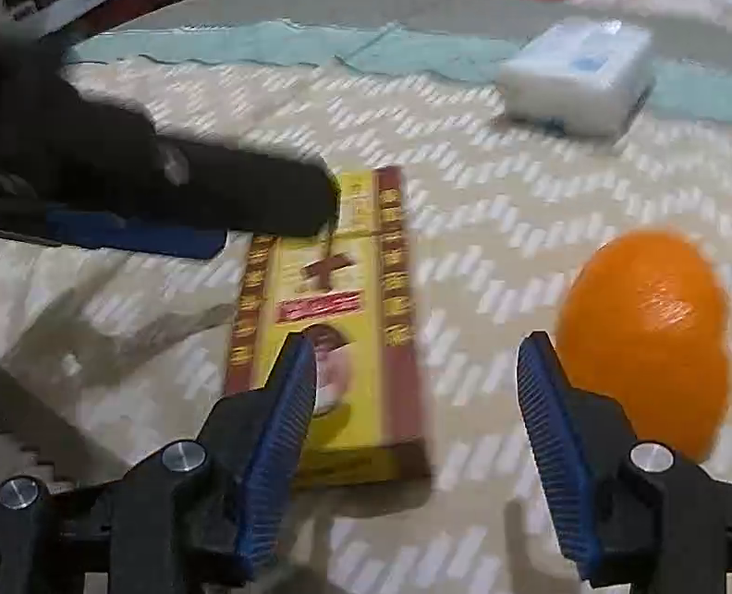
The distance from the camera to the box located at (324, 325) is 16.9 cm.
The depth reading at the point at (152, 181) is 8.9 cm.
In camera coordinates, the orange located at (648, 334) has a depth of 14.2 cm.
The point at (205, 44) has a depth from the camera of 44.9 cm.
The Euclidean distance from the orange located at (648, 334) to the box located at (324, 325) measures 9.3 cm.
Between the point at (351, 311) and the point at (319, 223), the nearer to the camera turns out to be the point at (319, 223).
